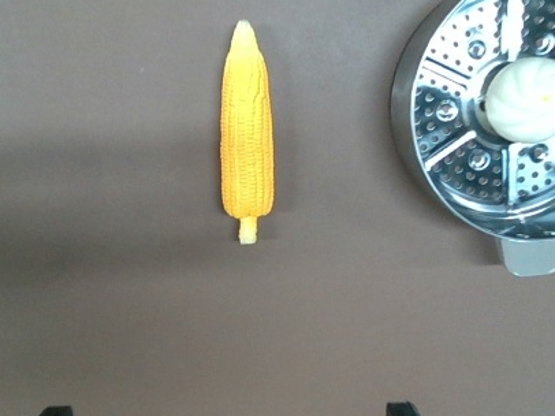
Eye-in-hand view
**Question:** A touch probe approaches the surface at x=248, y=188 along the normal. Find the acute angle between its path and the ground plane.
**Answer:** 85°

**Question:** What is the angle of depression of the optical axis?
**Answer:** 76°

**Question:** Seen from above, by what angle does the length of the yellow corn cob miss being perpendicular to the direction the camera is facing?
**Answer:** 90°

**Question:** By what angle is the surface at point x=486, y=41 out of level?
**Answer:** 1°

